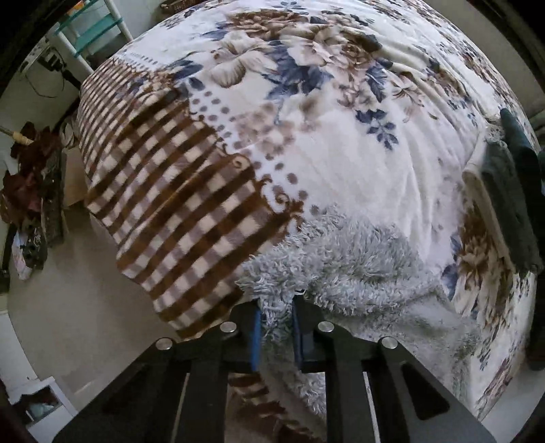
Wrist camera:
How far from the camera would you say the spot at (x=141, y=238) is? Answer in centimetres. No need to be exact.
~19 cm
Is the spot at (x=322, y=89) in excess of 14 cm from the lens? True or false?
true
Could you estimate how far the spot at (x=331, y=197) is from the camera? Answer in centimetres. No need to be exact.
~20 cm
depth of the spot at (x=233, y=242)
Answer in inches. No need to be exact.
~7 in
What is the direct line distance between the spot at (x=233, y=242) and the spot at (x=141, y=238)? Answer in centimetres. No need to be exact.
~10 cm
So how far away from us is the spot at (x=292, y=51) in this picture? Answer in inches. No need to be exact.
~9 in
